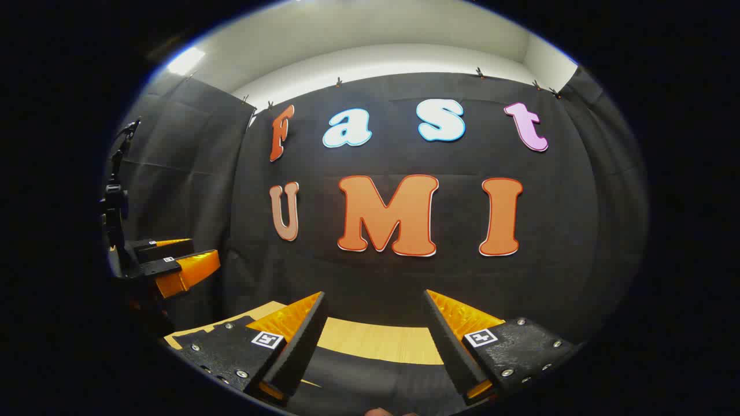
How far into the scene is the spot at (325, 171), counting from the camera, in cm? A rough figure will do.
I'd estimate 76 cm.
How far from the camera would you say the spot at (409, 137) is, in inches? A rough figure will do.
Around 26 in.
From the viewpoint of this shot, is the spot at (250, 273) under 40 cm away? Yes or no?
no
